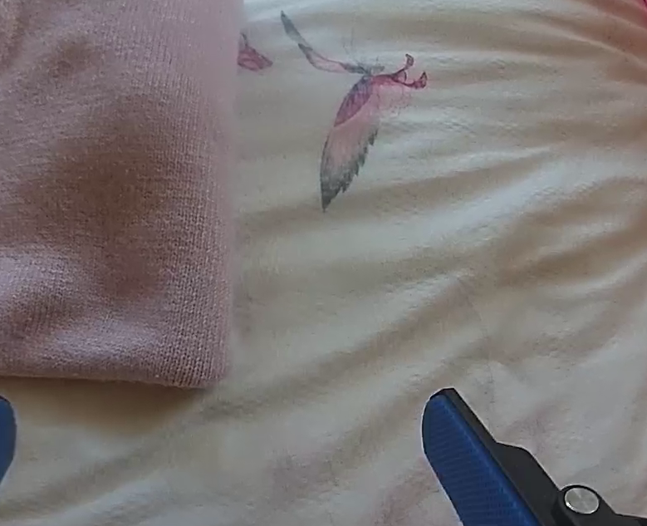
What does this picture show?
A folded pink knitted item lies on a pale cream fabric with a printed pink and grey motif, with blue and black gripper fingers at the lower edges.
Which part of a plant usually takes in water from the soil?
The roots
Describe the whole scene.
A soft pink knitted item fills the upper left of the view, resting on a wrinkled cream fabric. The fabric has a pink and grey printed design near the top. Blue gripper fingertips show at the lower left and lower right, the right one joined to a black part with a round silver fastener.
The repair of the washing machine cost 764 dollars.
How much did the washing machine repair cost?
764 dollars
How far is it from the floral bedspread at (468, 264) over to the dusty-pink knit sweater at (70, 174)?
9 in
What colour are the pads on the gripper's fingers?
Blue
